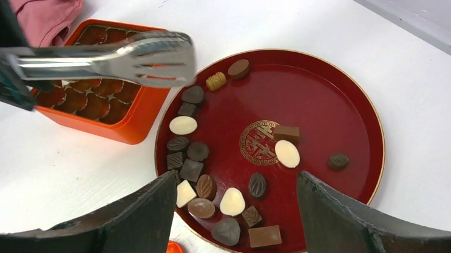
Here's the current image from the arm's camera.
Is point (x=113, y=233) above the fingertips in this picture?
nope
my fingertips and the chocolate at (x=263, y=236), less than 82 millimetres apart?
nope
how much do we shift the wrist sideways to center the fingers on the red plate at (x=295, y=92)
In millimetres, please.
89 to the right
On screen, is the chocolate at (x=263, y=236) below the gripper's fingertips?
yep
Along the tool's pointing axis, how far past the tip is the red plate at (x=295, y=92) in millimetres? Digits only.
233
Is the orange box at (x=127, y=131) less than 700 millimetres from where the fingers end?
yep
